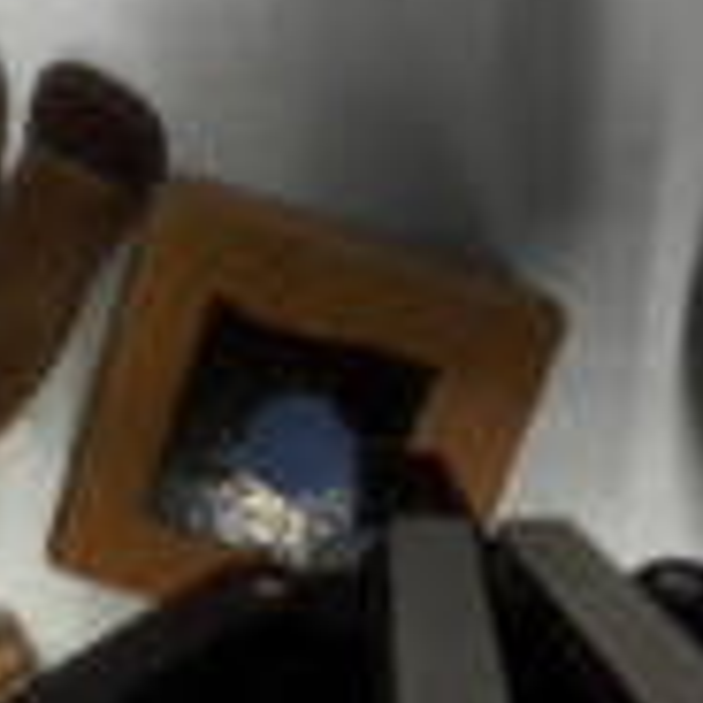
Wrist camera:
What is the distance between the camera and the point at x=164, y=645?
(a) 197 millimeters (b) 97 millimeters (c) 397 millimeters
b
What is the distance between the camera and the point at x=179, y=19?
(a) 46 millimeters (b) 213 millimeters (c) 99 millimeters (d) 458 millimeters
b
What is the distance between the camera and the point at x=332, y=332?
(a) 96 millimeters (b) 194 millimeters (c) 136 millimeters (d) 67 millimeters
b
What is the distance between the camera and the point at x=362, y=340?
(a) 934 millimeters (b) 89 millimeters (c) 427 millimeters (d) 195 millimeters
d
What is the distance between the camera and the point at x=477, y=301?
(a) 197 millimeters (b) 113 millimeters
a
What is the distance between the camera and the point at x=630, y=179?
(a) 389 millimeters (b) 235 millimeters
b
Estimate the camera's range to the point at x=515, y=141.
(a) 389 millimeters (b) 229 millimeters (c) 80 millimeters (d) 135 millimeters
b
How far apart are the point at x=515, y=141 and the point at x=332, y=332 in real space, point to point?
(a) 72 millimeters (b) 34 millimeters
a
